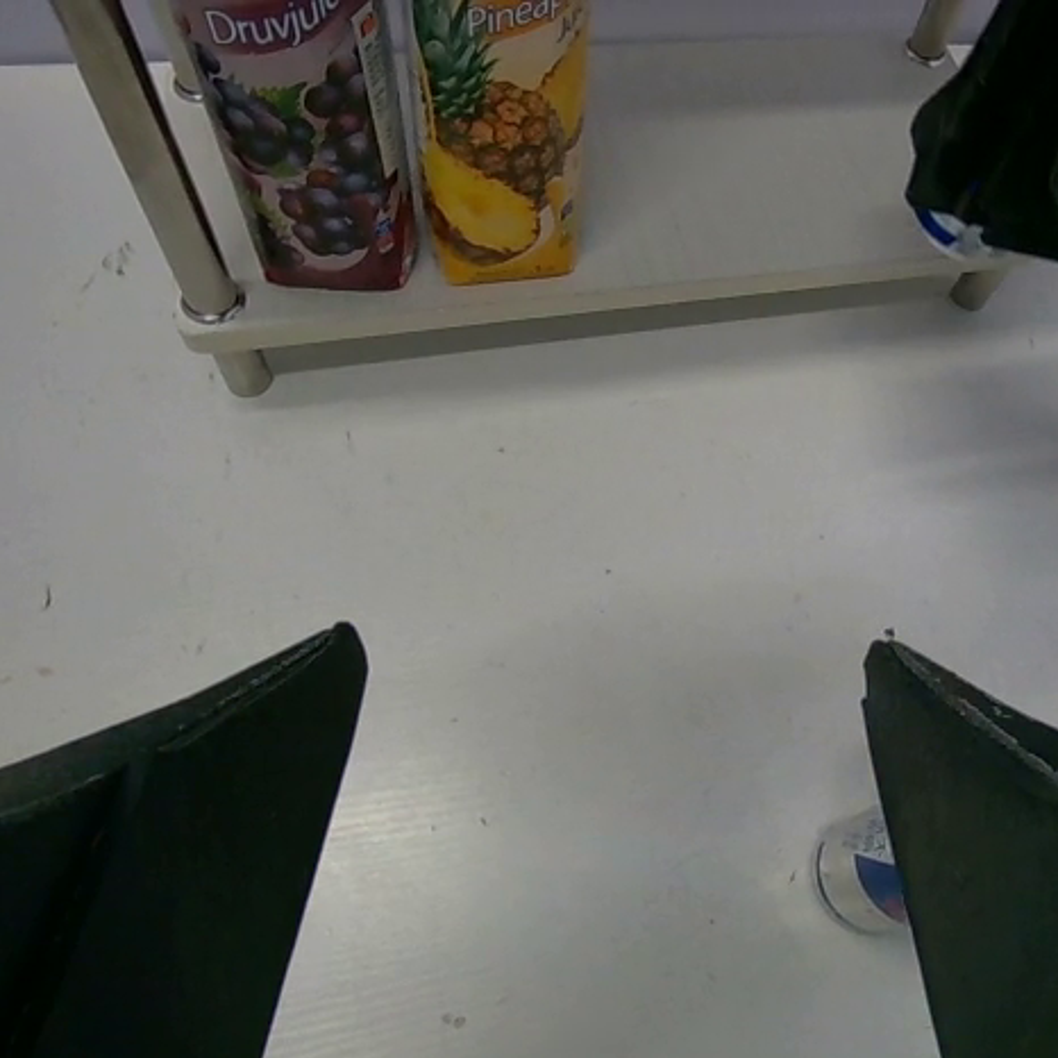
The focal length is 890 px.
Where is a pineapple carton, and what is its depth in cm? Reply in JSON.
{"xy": [500, 62], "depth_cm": 34.6}
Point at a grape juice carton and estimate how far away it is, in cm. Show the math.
Pixel: (298, 89)
Edge pixels: (224, 154), (399, 125)
Apparent span = √((399 − 224)² + (154 − 125)²) = 177 px
Real span ≈ 7.3 cm
Distance from the camera = focal length × real span ÷ apparent span = 890 × 7.3 ÷ 177 = 36.7 cm
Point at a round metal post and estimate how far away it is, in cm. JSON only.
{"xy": [191, 262], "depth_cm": 40.3}
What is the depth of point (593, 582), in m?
0.471
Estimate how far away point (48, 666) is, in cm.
41.6
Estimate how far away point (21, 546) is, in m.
0.439
